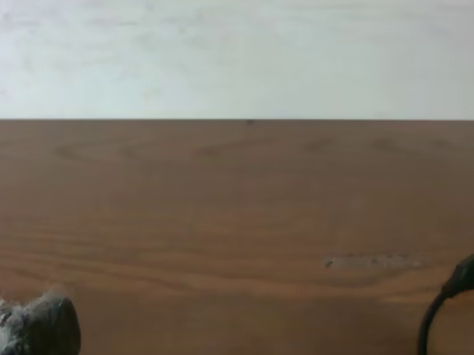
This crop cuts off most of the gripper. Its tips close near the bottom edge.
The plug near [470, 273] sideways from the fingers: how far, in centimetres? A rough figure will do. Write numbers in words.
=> right fifteen centimetres
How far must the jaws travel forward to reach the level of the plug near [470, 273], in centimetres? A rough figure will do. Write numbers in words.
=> twenty centimetres
